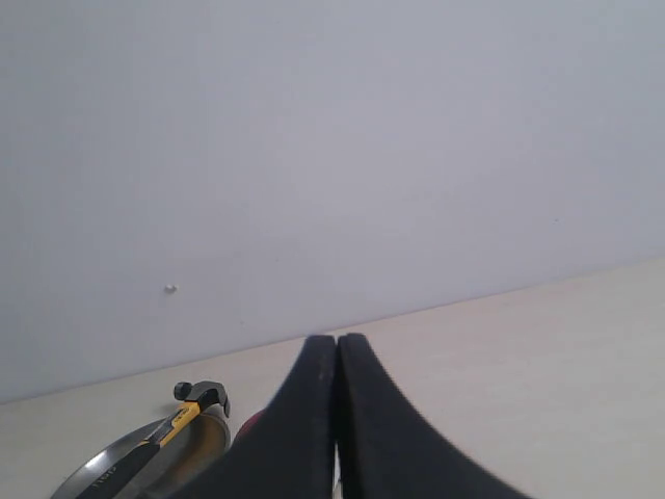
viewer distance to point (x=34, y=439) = 73.5cm.
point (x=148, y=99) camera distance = 65.6cm.
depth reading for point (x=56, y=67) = 66.3cm.
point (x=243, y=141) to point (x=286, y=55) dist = 12.1cm.
